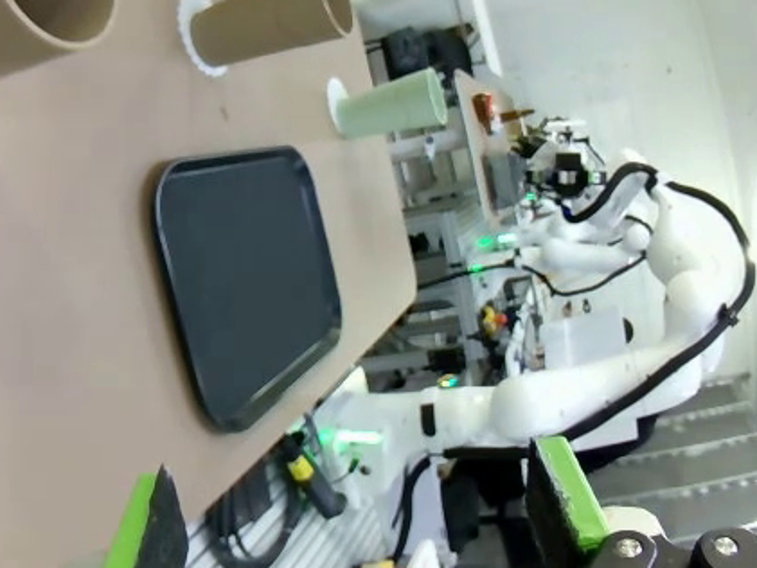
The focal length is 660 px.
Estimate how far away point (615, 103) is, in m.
4.48
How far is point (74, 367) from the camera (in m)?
0.44
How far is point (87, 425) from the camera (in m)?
0.44
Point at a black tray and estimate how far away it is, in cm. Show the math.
Pixel: (241, 241)
Endpoints: (222, 156), (278, 396)
Size in the image = √((278 − 222)² + (396 − 156)²) = 246 px
True size ≈ 26.1 cm
Depth = focal length × true size ÷ size in the image = 660 × 26.1 ÷ 246 = 70.0 cm
